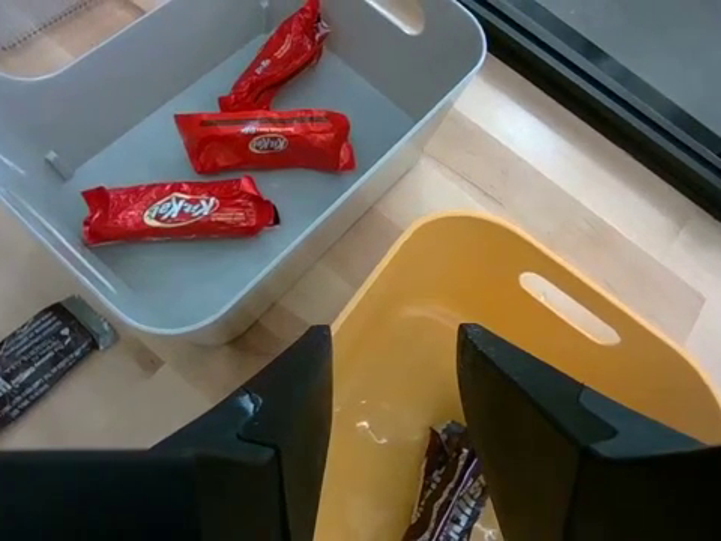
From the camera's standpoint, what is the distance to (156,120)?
26.7cm

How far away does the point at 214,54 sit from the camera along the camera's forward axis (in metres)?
0.275

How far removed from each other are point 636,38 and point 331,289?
5.720 feet

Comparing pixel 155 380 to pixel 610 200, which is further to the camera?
pixel 610 200

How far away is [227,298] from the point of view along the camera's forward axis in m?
0.241

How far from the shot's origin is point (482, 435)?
0.091 m

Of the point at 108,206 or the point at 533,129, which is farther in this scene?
the point at 533,129

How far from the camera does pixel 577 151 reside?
0.302 metres

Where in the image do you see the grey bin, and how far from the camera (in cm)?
(62, 111), 22.2 cm

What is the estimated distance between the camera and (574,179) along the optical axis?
295 millimetres

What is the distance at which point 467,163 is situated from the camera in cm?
28.9

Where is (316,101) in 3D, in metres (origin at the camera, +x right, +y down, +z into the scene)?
(-0.026, -0.098, 0.284)

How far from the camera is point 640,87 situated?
4.745ft

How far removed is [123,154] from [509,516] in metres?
0.254

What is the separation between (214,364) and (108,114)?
0.446 ft

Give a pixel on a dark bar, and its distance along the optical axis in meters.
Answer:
[442,484], 0.207 meters

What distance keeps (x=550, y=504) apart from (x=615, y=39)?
5.969 ft

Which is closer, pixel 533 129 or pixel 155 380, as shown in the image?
pixel 155 380

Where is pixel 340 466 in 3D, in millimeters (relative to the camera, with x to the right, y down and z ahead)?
(-9, 90, 224)
